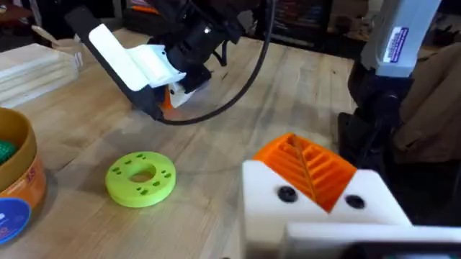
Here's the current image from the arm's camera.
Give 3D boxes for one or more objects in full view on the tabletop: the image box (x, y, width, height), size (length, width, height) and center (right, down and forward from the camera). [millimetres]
1. lime green plastic ring: [105, 152, 71, 56]; [85, 83, 21]; [-117, 68, 349] mm

